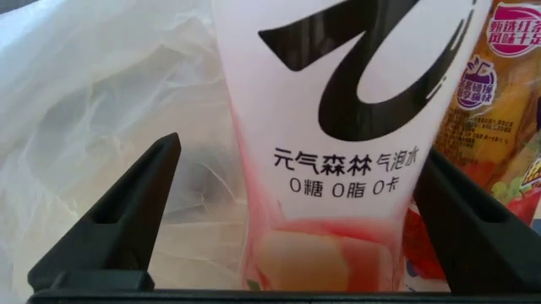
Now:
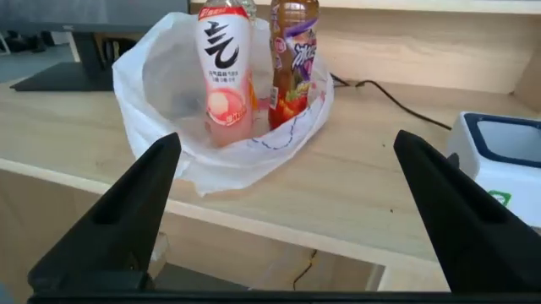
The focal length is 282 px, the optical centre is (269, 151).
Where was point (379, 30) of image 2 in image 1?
out of view
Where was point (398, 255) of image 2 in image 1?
out of view
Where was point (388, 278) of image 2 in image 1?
out of view
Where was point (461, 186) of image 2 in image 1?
on the gripper
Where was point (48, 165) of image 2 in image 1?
out of view
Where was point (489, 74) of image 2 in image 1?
out of view
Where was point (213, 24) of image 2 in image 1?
out of view
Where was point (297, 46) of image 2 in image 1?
out of view
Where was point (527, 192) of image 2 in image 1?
out of view
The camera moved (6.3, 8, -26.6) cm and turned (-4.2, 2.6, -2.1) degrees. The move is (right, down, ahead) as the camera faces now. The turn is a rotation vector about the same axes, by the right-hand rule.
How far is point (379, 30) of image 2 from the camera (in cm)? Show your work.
Same point in image 1: out of view, so can't triangulate
Depth by eye ≈ 56.6 cm
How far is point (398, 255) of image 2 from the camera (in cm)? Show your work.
Same point in image 1: out of view, so can't triangulate
Depth by eye ≈ 22.6 cm
